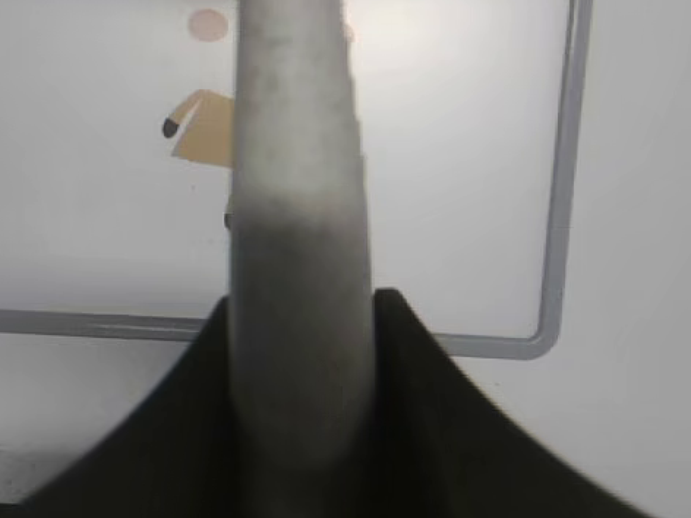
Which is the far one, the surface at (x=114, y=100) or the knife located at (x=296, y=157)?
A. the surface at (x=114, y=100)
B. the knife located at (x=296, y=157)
A
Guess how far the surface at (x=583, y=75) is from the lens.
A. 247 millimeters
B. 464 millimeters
A
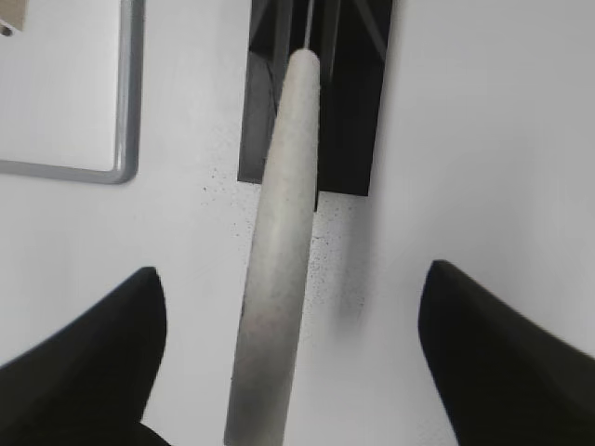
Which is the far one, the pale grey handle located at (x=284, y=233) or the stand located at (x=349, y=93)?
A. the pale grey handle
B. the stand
B
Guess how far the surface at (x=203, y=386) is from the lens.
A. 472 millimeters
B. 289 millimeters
B
